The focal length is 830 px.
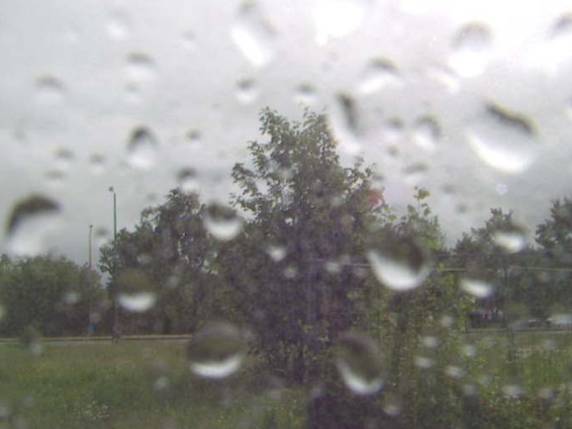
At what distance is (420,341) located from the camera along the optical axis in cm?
898

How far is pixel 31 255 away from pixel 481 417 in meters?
73.6

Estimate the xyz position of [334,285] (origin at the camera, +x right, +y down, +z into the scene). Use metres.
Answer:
(0.87, 1.24, 14.93)

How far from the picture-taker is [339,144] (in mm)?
16215

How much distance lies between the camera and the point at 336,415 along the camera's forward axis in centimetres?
812

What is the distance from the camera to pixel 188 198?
5602 centimetres

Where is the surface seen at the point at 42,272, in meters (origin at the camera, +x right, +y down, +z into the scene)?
(-22.70, 5.10, 76.64)

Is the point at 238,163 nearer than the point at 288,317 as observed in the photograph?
No

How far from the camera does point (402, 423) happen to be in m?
7.74

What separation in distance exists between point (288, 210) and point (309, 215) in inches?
25.4

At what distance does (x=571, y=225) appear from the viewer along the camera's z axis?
62757 mm

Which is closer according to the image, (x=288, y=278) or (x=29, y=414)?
(x=29, y=414)

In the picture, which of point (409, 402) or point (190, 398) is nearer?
point (409, 402)

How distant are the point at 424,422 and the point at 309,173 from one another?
27.9ft

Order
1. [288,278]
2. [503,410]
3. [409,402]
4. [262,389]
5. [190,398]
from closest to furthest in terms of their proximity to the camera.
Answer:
[503,410] < [409,402] < [190,398] < [262,389] < [288,278]

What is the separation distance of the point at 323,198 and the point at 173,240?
40.2m

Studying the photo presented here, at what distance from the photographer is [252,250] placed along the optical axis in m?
15.7

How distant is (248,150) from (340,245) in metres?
2.61

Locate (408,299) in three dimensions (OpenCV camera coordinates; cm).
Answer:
(125, 83, 841)

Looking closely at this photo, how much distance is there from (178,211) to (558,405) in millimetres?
48182

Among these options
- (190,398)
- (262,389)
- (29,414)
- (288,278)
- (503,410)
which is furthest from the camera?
(288,278)

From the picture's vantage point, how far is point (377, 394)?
8.08m

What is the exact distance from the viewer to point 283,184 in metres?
16.6
